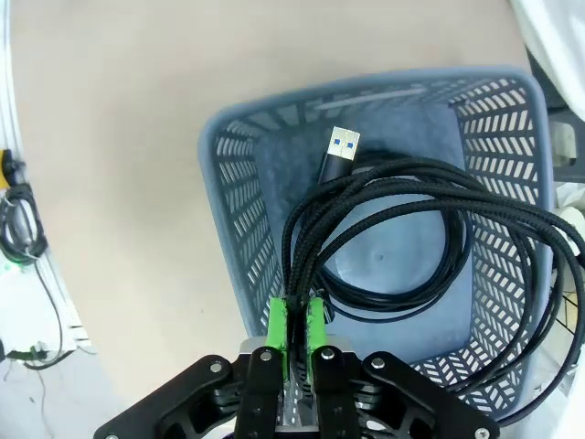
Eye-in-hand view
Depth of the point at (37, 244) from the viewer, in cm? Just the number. 45.4
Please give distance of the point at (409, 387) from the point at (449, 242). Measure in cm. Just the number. 26.1
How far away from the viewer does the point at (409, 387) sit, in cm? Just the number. 8.4
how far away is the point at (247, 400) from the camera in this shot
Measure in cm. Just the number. 8.1
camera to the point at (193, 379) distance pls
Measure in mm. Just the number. 89
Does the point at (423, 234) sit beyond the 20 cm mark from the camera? Yes.
